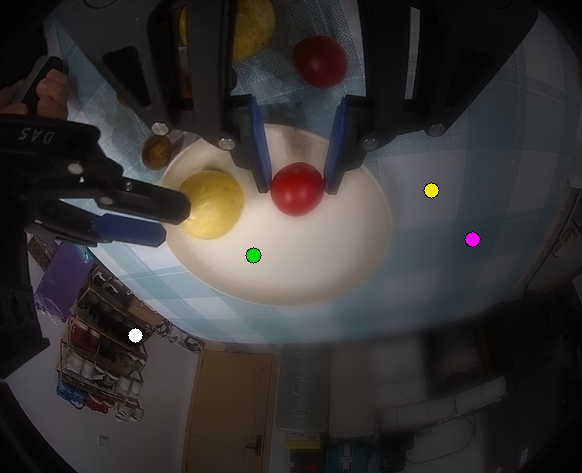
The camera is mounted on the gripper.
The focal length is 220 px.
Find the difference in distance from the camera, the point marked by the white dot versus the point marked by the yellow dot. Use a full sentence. Taking the point marked by the yellow dot as the reference, the point marked by the white dot is farther away by 124.8cm.
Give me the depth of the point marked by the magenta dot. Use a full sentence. From where the picture was taken, the point marked by the magenta dot is about 20.9cm away.
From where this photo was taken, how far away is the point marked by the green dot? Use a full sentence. The camera sees the point marked by the green dot at a depth of 23.8cm.
